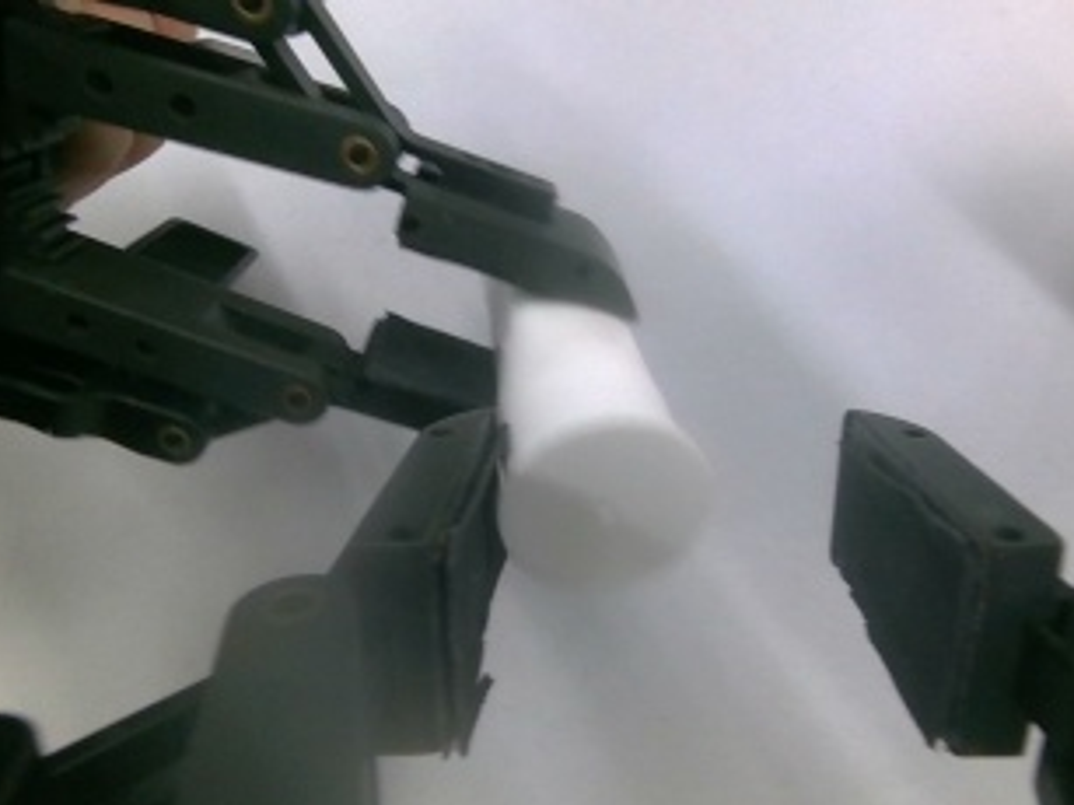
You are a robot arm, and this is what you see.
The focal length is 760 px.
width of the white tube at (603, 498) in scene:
22 mm
